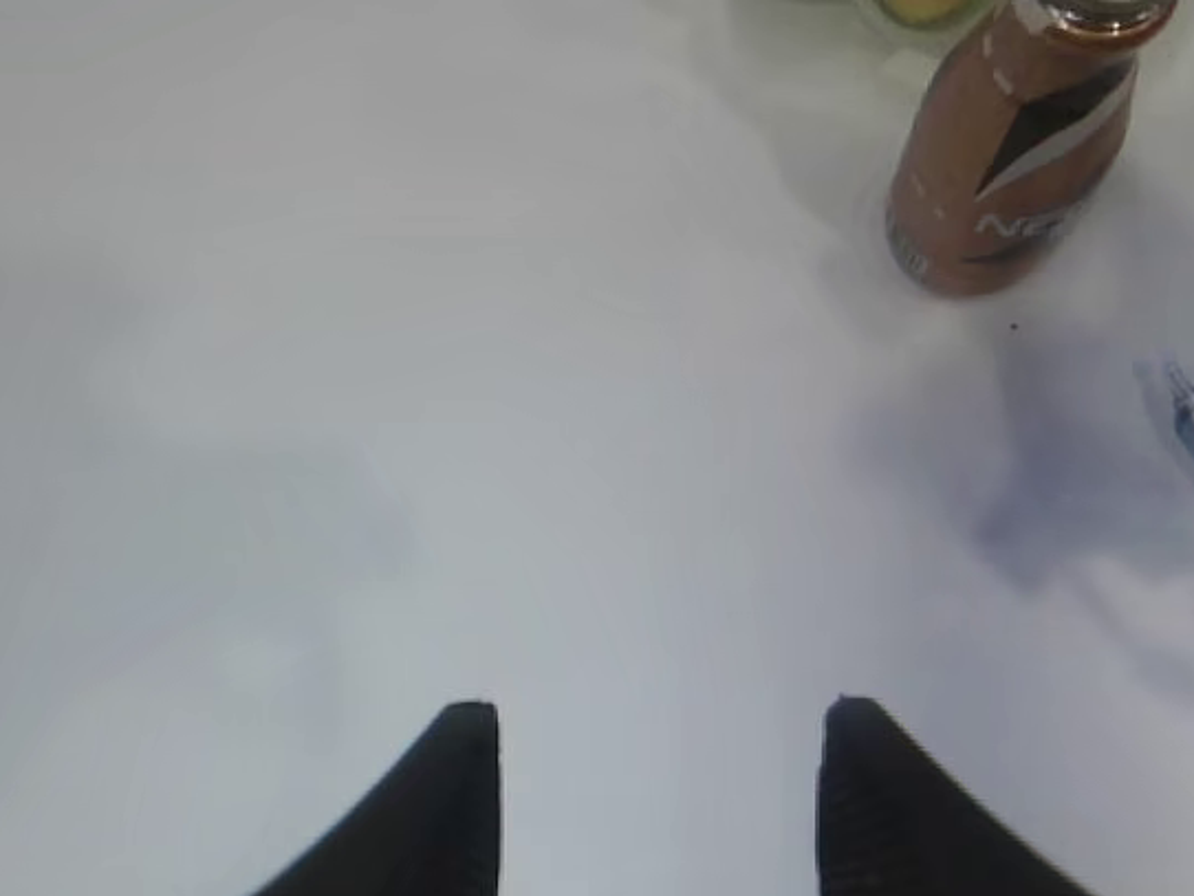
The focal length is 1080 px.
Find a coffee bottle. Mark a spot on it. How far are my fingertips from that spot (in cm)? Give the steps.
Where the fingertips would meet: at (659, 778), depth ≈ 12.0 cm
Coffee bottle: at (1025, 108), depth ≈ 27.6 cm
Forward = object depth - fingertip depth = 27.6 - 12.0 = 15.6 cm
Right of the fingertips ≈ 9.6 cm
Down from the fingertips ≈ -12.9 cm
Total distance = √(forward² + right² + down²) = √(15.6² + 9.6² + (-12.9)²) = 22.4 cm
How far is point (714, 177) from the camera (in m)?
0.39
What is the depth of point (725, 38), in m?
0.41
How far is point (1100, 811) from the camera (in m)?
0.34
